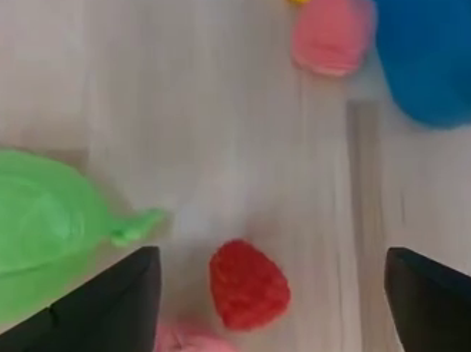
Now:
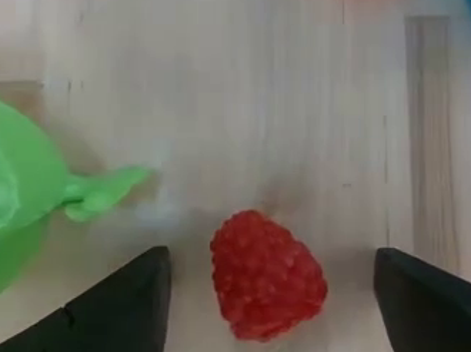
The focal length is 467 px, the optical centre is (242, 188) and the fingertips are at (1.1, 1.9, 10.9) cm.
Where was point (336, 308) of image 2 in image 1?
[301, 309]
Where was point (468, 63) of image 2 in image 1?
[391, 133]
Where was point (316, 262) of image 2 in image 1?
[282, 275]
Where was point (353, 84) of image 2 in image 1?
[309, 149]
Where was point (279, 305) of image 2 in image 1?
[257, 306]
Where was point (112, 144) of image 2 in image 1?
[137, 192]
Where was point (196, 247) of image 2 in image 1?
[199, 266]
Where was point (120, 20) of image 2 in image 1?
[143, 105]
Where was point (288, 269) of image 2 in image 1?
[262, 278]
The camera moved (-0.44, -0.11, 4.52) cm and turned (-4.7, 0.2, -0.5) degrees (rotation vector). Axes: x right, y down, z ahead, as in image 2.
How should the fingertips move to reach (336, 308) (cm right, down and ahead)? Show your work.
In image 1: (301, 309)
Lens distortion: small
Corrected for the turn = (301, 309) rotated by (4.7, -0.2, 0.5) degrees = (297, 269)
Shift in x = 297 - 336 = -39 px
Pixels from centre = 297 - 242 = 55 px
Depth = (focal length * move right - pixels from centre * move ahead) / shift = (467 * (-0.44) - 55 * 4.52) / (-39) = (-205.48 - 248.6) / (-39) = -454.08 / (-39) = 11.6 cm
Right of the camera = (x - centre x) * depth / focal length = (336 - 242) * 11.6 / 467 = 2.3 cm
Down from the camera = (y - centre y) * depth / focal length = (308 - 188) * 11.6 / 467 = 3.0 cm
Offset = (right, down, depth) - fingertips = (2.3, 3.0, 11.6) - (1.1, 1.9, 10.9) = (1.2, 1.1, 0.7) cm
Would the fingertips close on that exact spot? maybe
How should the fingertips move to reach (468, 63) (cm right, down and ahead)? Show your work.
In image 1: (391, 133)
Lens distortion: small
Corrected for the turn = (391, 133) rotated by (4.7, -0.2, 0.5) degrees = (392, 95)
Shift in x = 392 - 468 = -76 px
Pixels from centre = 392 - 242 = 150 px
Depth = (focal length * move right - pixels from centre * move ahead) / shift = (467 * (-0.44) - 150 * 4.52) / (-76) = (-205.48 - 678) / (-76) = -883.48 / (-76) = 11.6 cm
Right of the camera = (x - centre x) * depth / focal length = (468 - 242) * 11.6 / 467 = 5.6 cm
Down from the camera = (y - centre y) * depth / focal length = (63 - 188) * 11.6 / 467 = -3.1 cm
Offset = (right, down, depth) - fingertips = (5.6, -3.1, 11.6) - (1.1, 1.9, 10.9) = (4.5, -5.0, 0.7) cm
Would the fingertips close on that exact spot? no
